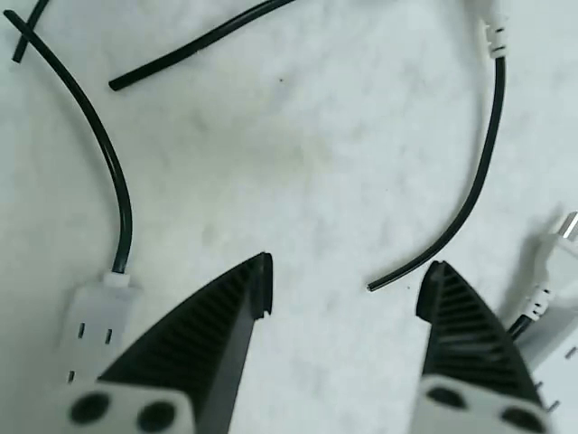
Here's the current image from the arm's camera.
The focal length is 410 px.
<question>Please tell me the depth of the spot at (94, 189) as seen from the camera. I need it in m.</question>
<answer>Close to 0.196 m.</answer>
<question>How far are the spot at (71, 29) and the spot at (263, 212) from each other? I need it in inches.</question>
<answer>Around 4.9 in, point to point.</answer>
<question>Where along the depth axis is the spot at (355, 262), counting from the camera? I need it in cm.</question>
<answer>Looks like 19.7 cm.</answer>
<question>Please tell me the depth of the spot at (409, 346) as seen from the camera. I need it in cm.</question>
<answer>Approximately 19.9 cm.</answer>
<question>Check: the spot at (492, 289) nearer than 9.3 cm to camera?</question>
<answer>No</answer>
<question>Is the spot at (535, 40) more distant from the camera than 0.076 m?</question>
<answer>Yes</answer>
